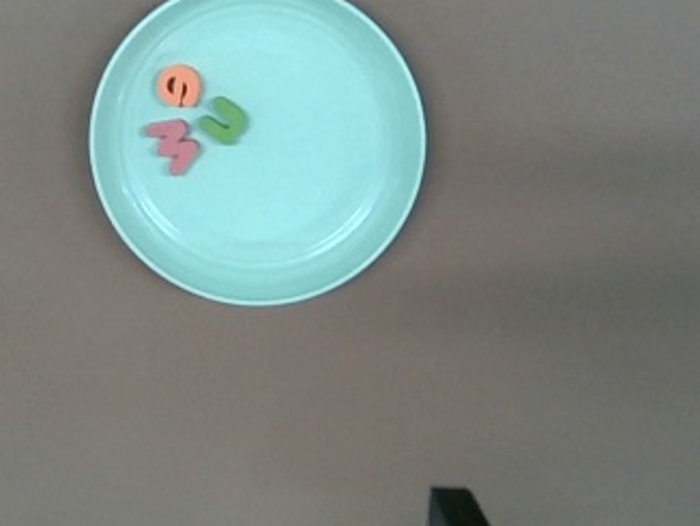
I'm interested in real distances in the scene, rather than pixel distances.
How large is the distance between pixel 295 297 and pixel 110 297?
0.406ft

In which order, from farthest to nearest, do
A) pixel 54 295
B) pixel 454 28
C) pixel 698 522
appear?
pixel 698 522 > pixel 54 295 > pixel 454 28

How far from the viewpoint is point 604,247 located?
0.55 metres

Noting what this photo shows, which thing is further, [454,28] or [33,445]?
[33,445]

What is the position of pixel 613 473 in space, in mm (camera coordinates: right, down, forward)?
(179, 144, 612)

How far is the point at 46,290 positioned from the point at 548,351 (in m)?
0.34

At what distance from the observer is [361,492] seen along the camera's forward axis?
0.60m

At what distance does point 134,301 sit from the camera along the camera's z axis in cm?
54.0

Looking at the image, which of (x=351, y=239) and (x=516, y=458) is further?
(x=516, y=458)

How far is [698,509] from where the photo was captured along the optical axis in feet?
2.06

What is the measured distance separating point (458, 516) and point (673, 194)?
454 mm

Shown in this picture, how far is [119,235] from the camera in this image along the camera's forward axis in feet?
1.63

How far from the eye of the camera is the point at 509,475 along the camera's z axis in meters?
0.61

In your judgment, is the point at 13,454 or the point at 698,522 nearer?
the point at 13,454

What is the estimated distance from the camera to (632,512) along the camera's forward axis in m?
0.62

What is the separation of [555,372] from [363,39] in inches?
10.23

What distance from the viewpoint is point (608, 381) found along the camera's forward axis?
1.924 feet

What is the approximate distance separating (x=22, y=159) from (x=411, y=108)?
243mm

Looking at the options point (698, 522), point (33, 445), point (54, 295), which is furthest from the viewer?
point (698, 522)

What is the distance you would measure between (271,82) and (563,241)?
0.697ft

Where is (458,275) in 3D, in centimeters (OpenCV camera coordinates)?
(6.8, 0.8, 55.2)

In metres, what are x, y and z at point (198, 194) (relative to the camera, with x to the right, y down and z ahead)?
(-0.095, -0.043, 0.512)

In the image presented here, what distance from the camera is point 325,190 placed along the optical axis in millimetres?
519
